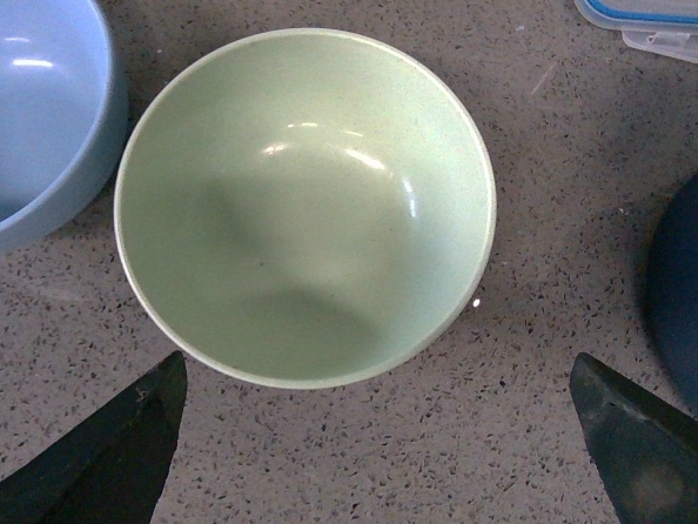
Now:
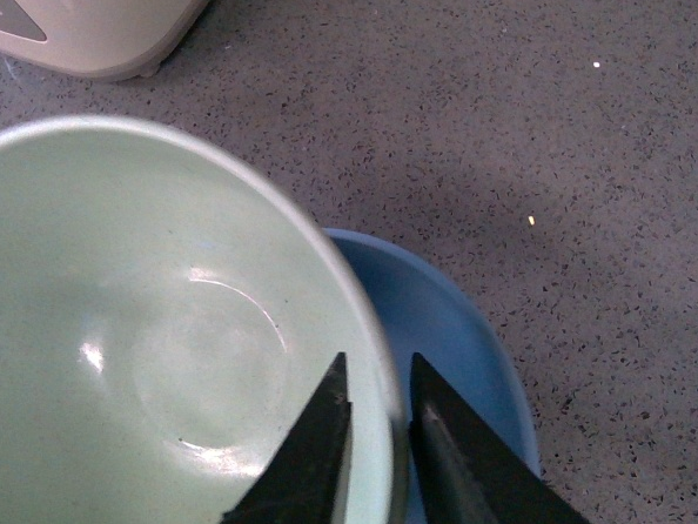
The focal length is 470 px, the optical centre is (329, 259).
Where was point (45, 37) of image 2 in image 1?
out of view
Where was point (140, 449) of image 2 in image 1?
out of view
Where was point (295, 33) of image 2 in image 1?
out of view
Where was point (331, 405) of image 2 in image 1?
on the gripper
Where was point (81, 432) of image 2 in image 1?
out of view
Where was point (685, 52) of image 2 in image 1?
out of view
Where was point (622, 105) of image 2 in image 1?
out of view
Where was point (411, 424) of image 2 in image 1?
on the gripper
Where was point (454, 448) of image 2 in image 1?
on the gripper
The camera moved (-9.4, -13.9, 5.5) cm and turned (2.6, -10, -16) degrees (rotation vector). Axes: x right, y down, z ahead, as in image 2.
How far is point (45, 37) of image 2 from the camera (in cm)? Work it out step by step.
Match in image 1: out of view, so can't triangulate
Estimated depth ≈ 21.3 cm
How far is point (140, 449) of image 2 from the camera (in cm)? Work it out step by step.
Match in image 1: out of view, so can't triangulate
Estimated depth ≈ 15.2 cm
